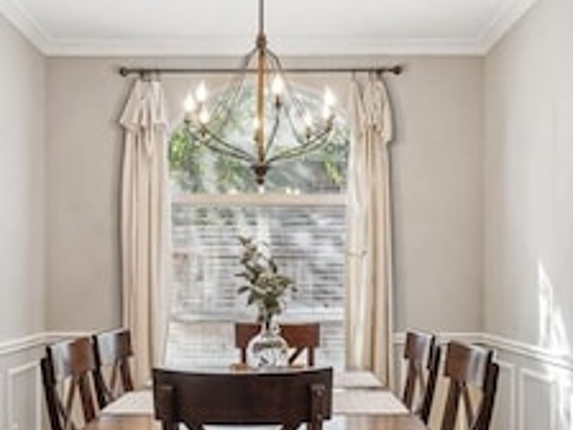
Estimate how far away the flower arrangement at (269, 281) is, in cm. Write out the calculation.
Edge pixels: (239, 239), (283, 310)
Physical span ≈ 31.5 cm
Span in the image = √((283 - 239)² + (310 - 239)²) = 84 px
Focal length ≈ 870 px
Depth = focal length × physical span / span in the image = 870 × 31.5 / 84 = 326.2 cm
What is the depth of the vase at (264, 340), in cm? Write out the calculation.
Edge pixels: (264, 318), (264, 370)
Physical span ≈ 19.9 cm
Span in the image = 370 - 318 = 52 px
Depth = focal length × physical span / span in the image = 870 × 19.9 / 52 = 332.9 cm
